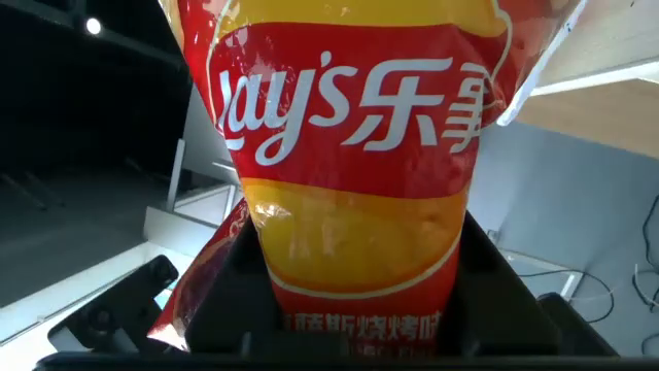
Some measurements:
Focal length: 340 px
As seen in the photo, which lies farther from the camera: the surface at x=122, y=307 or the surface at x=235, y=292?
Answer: the surface at x=122, y=307
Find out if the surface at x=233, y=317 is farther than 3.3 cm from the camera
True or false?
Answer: true
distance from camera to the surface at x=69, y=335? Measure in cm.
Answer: 21.2 cm
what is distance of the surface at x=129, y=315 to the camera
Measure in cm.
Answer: 25.0 cm
